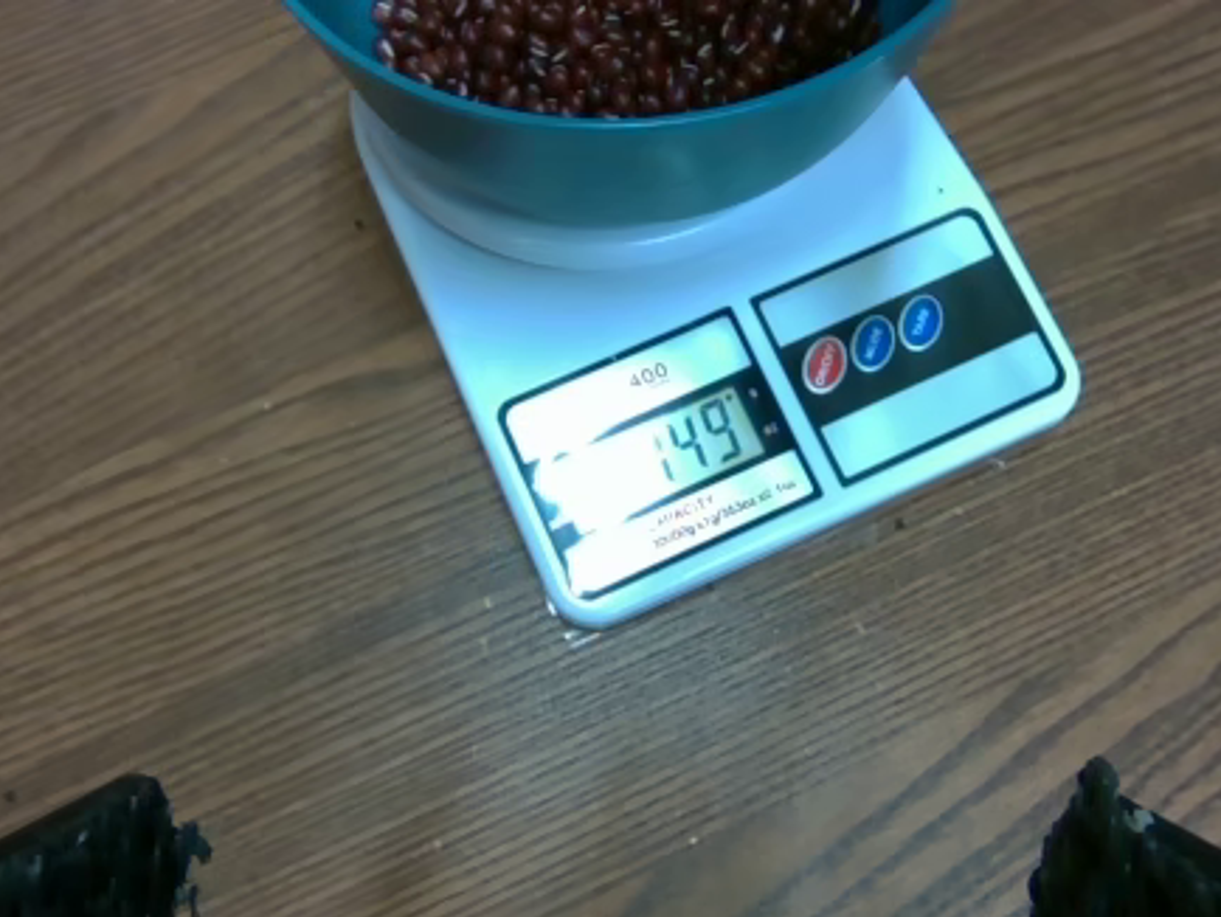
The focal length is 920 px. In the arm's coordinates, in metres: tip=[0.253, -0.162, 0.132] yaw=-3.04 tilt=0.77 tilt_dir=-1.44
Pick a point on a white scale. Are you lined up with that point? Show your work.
White scale: pixel (732, 369)
Going straight down, the gripper lands at: (640, 814)
Error right in the picture ≈ 0.024 m
Error up in the picture ≈ 0.110 m
Picture right, in the arm's axes = (cos(yaw), sin(yaw)) = (cos(-3.04), sin(-3.04)) = (-0.995, -0.101)
Picture up, in the arm's axes = (-sin(yaw), cos(yaw)) = (0.101, -0.995)
Move = error right · picture right + error up · picture up = 0.024 · (-0.995, -0.101) + 0.110 · (0.101, -0.995) = (-0.013, -0.112) m
Target = tip + move = (0.253, -0.162) + (-0.013, -0.112) = (0.240, -0.274) m
Distance to move = √((-0.013)² + (-0.112)²) = 0.113 m
Lined up (within 0.02 m)? 0.113 ≥ 0.02, so no
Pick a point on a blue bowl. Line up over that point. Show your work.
Blue bowl: pixel (670, 167)
Going straight down, the gripper lands at: (640, 814)
Error right in the picture ≈ 0.007 m
Error up in the picture ≈ 0.122 m
Picture right, in the arm's axes = (cos(yaw), sin(yaw)) = (cos(-3.04), sin(-3.04)) = (-0.995, -0.101)
Picture up, in the arm's axes = (-sin(yaw), cos(yaw)) = (0.101, -0.995)
Move = error right · picture right + error up · picture up = 0.007 · (-0.995, -0.101) + 0.122 · (0.101, -0.995) = (0.005, -0.122) m
Target = tip + move = (0.253, -0.162) + (0.005, -0.122) = (0.258, -0.284) m
Distance to move = √(0.005² + (-0.122)²) = 0.122 m
Lined up to begin with (within 0.02 m)? 0.122 ≥ 0.02, so no
